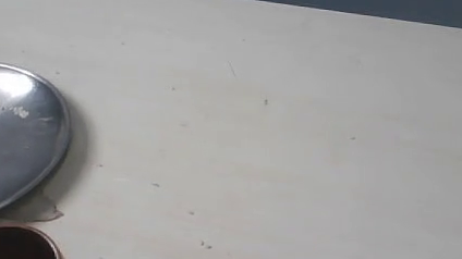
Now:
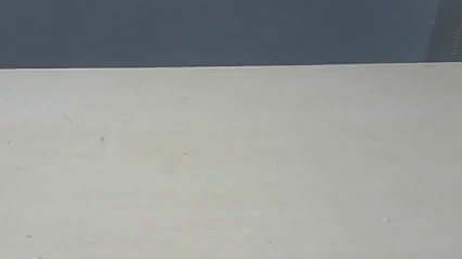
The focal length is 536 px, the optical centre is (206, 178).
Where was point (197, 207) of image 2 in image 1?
[363, 213]
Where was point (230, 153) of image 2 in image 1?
[404, 148]
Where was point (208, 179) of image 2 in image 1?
[377, 178]
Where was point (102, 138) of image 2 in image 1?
[267, 101]
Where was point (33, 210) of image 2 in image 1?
[196, 181]
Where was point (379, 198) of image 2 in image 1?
out of view
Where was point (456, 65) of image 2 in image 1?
out of view
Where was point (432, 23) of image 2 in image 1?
out of view
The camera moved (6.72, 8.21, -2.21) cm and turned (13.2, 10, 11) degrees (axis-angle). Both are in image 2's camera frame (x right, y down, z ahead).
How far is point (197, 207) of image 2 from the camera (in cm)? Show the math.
Same point in image 1: (363, 213)
Lens distortion: small
Without the rotation = (363, 213) rotated by (-13.2, -10, -11) degrees = (285, 315)
Shift in y = 315 - 207 = 108 px
Pixels from centre = 315 - 178 = 137 px
Depth = (focal length * move down - pixels from centre * move ahead) / shift = (536 * 8.21 - 137 * (-2.21)) / 108 = (4400.56 - (-302.77)) / 108 = 4703.33 / 108 = 43.5 cm
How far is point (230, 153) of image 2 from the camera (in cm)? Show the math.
Same point in image 1: (404, 148)
Lens distortion: small
Without the rotation = (404, 148) rotated by (-13.2, -10, -11) degrees = (307, 243)
Shift in y = 243 - 153 = 90 px
Pixels from centre = 243 - 178 = 65 px
Depth = (focal length * move down - pixels from centre * move ahead) / shift = (536 * 8.21 - 65 * (-2.21)) / 90 = (4400.56 - (-143.65)) / 90 = 4544.21 / 90 = 50.5 cm
